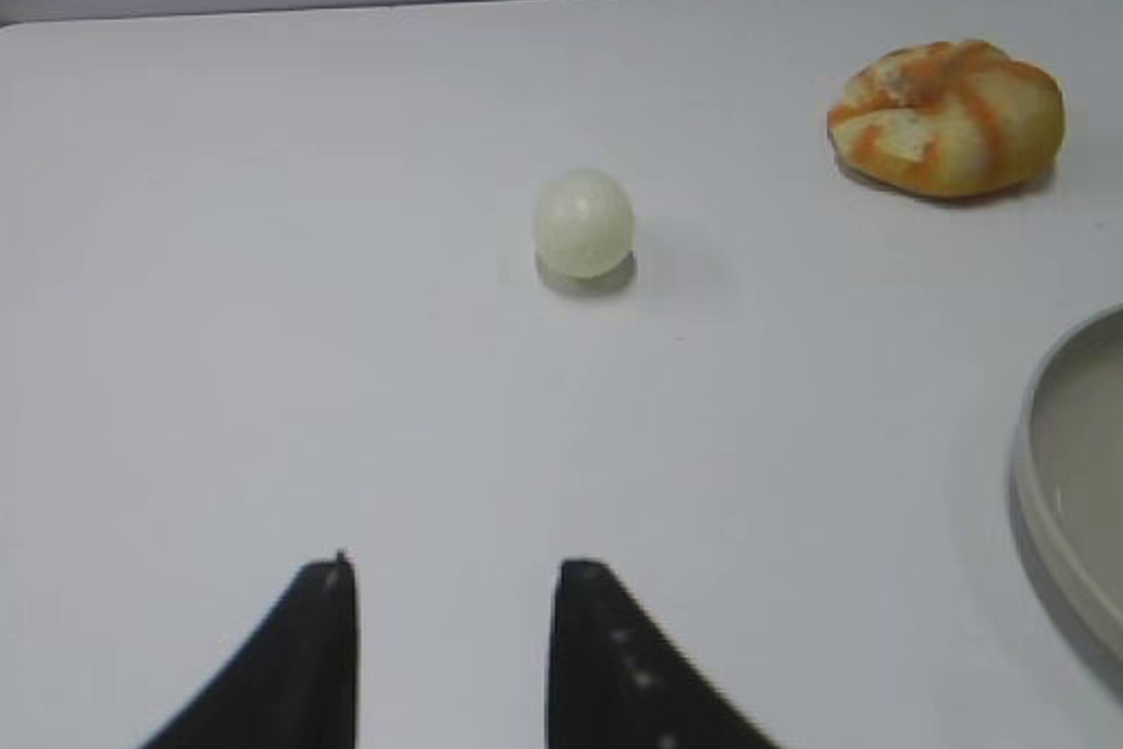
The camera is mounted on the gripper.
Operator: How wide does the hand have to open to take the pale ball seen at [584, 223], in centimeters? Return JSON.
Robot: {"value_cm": 4.2}
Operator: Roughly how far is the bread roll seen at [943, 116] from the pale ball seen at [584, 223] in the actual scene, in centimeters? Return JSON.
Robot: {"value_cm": 17.6}
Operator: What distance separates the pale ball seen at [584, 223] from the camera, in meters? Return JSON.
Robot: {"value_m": 0.448}
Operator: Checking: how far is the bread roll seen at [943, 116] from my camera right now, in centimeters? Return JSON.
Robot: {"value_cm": 48.3}
